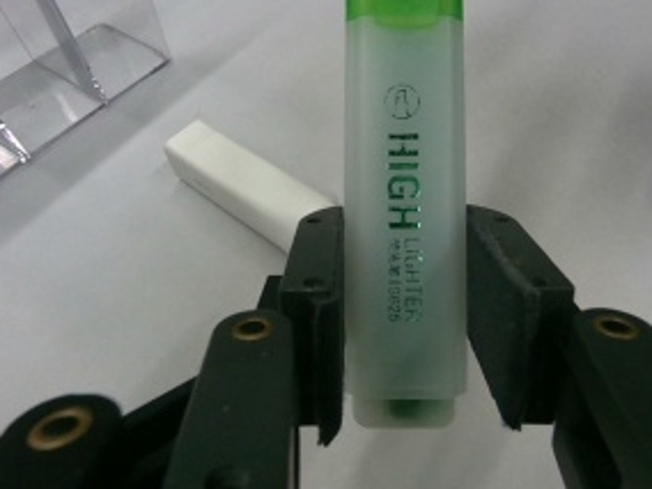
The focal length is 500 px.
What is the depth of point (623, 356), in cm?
6.2
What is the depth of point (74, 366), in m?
0.16
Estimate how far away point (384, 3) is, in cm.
8.2
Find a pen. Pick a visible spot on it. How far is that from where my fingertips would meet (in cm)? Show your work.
Where the fingertips would meet: at (405, 246), depth ≈ 11.4 cm
Pen: at (405, 53), depth ≈ 8.3 cm
Ahead = object depth − fingertip depth = 8.3 − 11.4 = -3.1 cm
Right of the fingertips ≈ -0.3 cm
Down from the fingertips ≈ -3.4 cm
Distance = √(ahead² + right² + down²) = √((-3.1)² + (-0.3)² + (-3.4)²) = 4.6 cm
